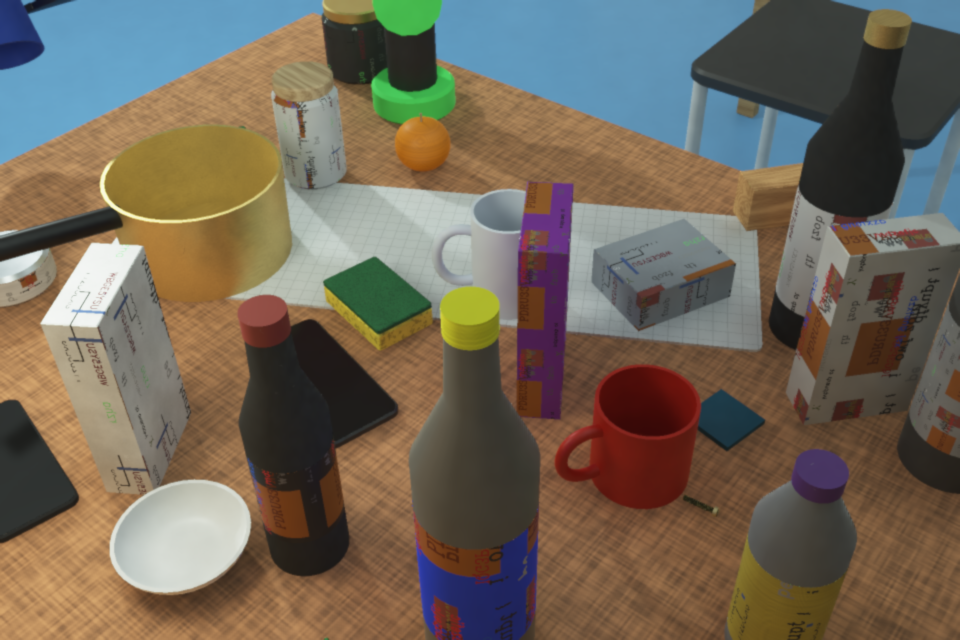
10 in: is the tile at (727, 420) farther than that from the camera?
Yes
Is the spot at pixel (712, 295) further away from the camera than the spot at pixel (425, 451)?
Yes
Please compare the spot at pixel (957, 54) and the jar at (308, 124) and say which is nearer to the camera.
The jar at (308, 124)
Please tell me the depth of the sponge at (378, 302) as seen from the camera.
37.3 in
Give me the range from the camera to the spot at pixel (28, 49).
46.9 in
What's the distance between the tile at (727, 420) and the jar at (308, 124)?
20.6 in
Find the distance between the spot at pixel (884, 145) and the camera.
31.4 in
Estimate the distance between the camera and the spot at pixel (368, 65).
50.9 in
